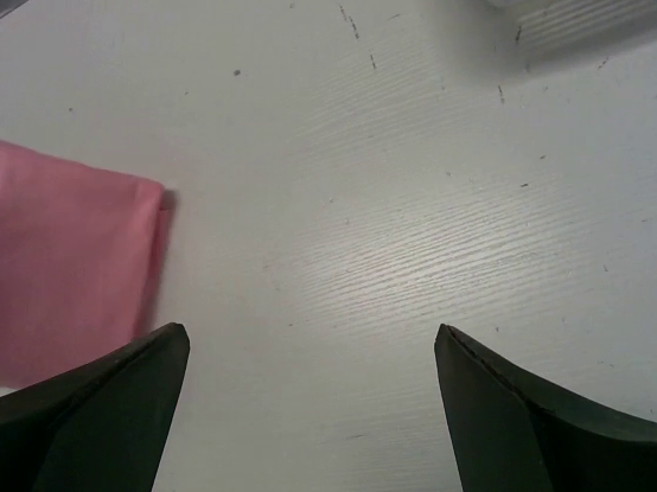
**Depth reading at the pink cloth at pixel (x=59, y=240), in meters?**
0.391

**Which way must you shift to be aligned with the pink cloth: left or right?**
left

